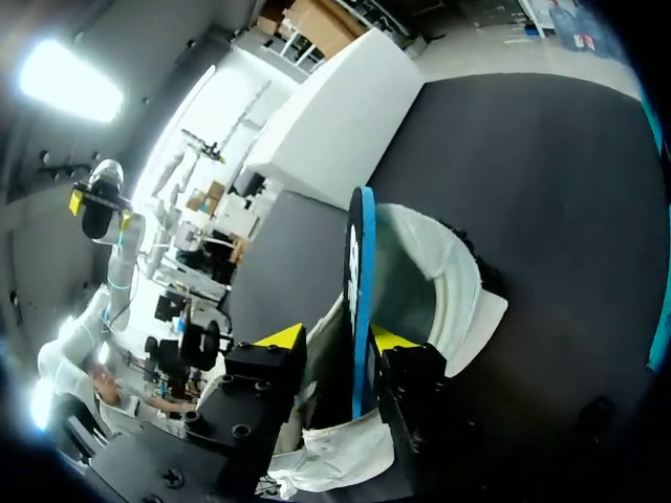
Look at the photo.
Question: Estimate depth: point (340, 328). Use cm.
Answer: Looks like 14.4 cm.

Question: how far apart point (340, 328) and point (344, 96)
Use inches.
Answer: Looks like 11.2 in.

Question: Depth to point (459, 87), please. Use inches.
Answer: Roughly 9.6 in from the viewpoint.

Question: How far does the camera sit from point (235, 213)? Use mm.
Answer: Roughly 3364 mm from the viewpoint.

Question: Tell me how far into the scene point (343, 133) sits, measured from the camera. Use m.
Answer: Close to 0.276 m.

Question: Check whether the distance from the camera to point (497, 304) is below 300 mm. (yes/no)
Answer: Yes

